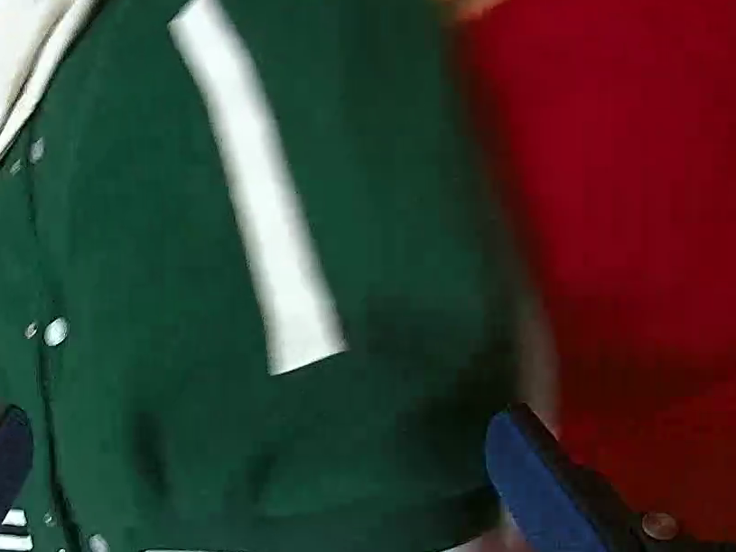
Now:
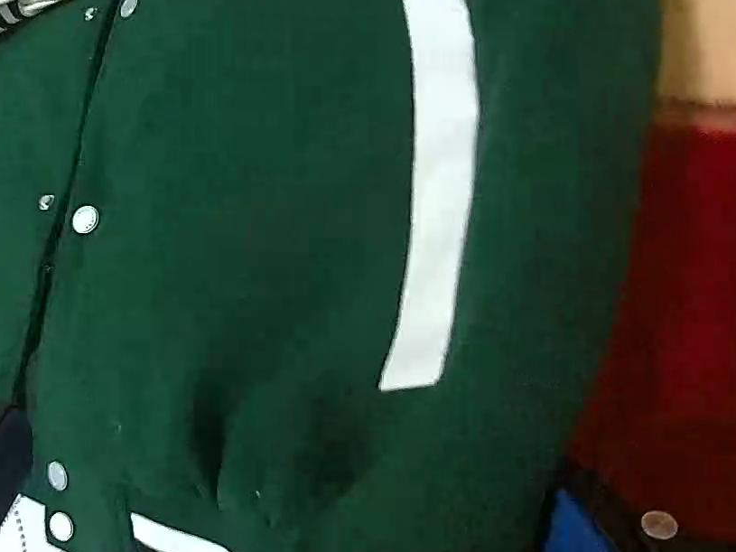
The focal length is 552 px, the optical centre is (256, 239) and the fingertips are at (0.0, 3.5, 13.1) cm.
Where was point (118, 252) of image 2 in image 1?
[82, 350]
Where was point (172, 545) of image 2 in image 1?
out of view
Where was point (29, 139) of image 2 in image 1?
[9, 284]
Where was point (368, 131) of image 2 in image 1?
[208, 175]
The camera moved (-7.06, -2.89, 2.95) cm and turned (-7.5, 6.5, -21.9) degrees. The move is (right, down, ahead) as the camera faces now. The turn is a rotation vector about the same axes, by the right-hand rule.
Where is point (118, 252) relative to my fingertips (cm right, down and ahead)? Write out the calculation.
Match in image 1: (82, 350)
Lens distortion: too large to triangulate
Estimated depth ≈ 24.2 cm
Right of the camera ≈ -6.2 cm
Down from the camera ≈ 0.6 cm
From the fingertips = (right, down, depth) − fingertips = (-6.2, 0.6, 24.2) − (0.0, 3.5, 13.1) = (-6.2, -2.9, 11.1) cm
Would the fingertips close on that exact spot? no
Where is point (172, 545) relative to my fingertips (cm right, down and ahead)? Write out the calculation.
Match in image 1: out of view, so can't triangulate
Estimated depth ≈ 18.0 cm
Right of the camera ≈ -3.1 cm
Down from the camera ≈ 11.3 cm
From the fingertips = (right, down, depth) − fingertips = (-3.1, 11.3, 18.0) − (0.0, 3.5, 13.1) = (-3.1, 7.8, 4.9) cm
Would the fingertips close on that exact spot? no
